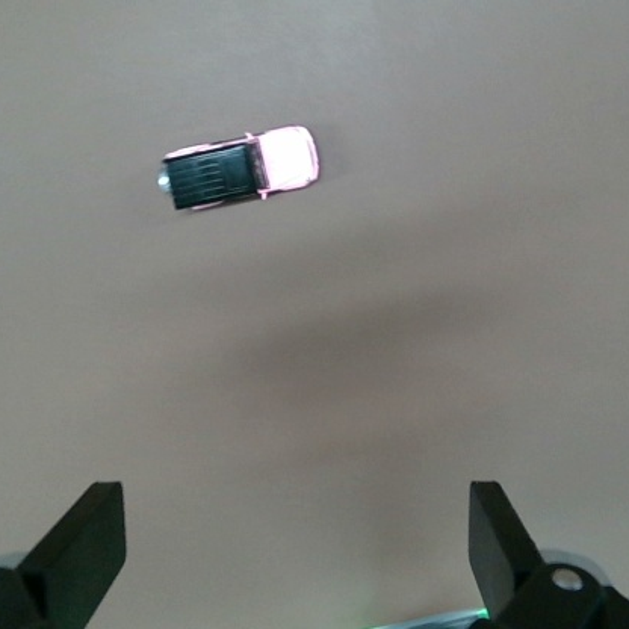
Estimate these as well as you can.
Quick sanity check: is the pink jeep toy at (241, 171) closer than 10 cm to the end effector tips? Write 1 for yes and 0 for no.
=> 0
